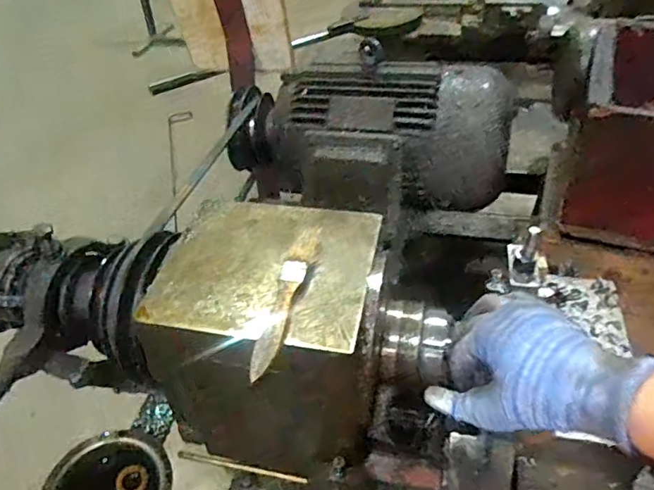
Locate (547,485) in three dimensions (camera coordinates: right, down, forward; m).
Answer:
(0.175, 0.191, 0.442)

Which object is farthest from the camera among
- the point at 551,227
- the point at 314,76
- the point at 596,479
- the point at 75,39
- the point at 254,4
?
the point at 75,39

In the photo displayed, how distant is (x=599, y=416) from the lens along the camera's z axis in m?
0.33

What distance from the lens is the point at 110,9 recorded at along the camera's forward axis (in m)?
1.55

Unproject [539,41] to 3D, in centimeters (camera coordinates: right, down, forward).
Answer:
(44.4, -42.8, 116.8)

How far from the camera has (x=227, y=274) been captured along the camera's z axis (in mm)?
444

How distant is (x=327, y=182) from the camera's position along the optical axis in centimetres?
67.4

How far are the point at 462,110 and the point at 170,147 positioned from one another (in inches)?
43.90

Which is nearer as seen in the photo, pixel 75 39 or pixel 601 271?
pixel 601 271

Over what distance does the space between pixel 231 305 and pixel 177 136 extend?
1.27 metres

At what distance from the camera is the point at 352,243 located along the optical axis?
18.00 inches

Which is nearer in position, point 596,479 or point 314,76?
point 596,479

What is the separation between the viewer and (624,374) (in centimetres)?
33.7

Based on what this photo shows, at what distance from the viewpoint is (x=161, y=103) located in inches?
61.36

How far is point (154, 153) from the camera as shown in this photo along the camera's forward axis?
5.200 ft

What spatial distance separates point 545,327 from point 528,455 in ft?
0.49

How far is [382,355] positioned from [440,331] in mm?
51

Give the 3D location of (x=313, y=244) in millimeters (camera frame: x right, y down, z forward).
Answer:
(-11, 0, 454)

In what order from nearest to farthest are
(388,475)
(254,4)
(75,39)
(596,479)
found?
(596,479), (388,475), (254,4), (75,39)

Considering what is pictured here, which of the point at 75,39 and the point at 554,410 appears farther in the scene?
the point at 75,39

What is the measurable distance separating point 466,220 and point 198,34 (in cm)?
55.0

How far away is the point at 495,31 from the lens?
3.933ft

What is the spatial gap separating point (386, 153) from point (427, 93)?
0.11 m
